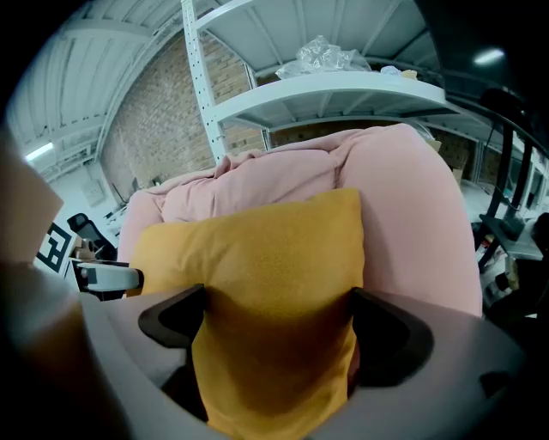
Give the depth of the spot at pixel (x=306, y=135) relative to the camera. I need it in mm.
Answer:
Approximately 809 millimeters.
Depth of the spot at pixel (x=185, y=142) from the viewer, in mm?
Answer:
Approximately 1014 millimeters.
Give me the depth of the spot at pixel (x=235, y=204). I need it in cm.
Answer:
Approximately 19.2 centimeters.
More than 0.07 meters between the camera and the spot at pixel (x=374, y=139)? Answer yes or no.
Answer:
Yes.
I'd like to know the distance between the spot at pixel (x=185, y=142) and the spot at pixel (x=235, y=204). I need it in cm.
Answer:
Approximately 139.4 centimeters.
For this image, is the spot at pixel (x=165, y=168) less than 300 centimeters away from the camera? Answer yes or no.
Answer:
Yes.
